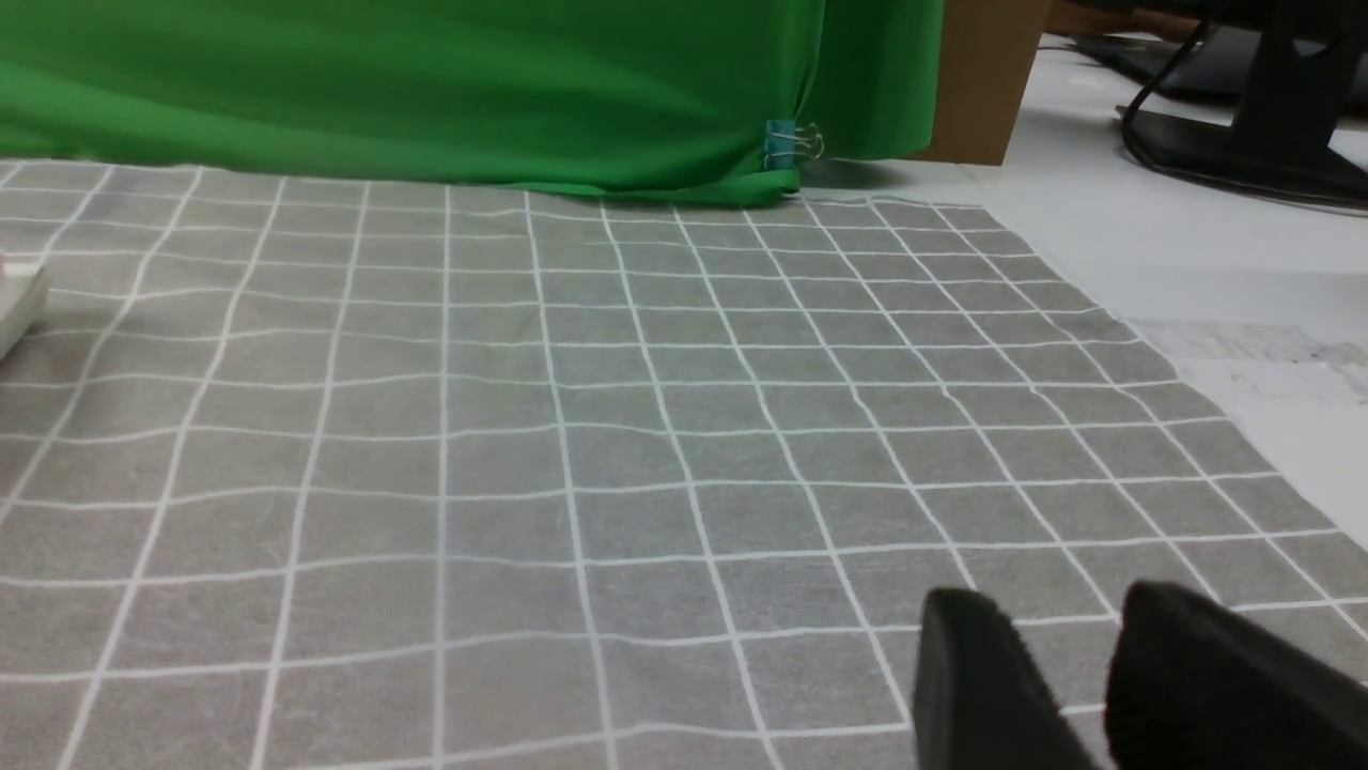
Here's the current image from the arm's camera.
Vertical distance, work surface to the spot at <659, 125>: 4.3 centimetres
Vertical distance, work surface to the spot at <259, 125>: 2.2 centimetres
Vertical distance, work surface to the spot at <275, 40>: 7.3 centimetres
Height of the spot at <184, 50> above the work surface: 6.2 centimetres
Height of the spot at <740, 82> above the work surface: 7.3 centimetres
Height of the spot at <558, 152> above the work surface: 2.1 centimetres
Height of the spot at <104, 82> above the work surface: 4.0 centimetres
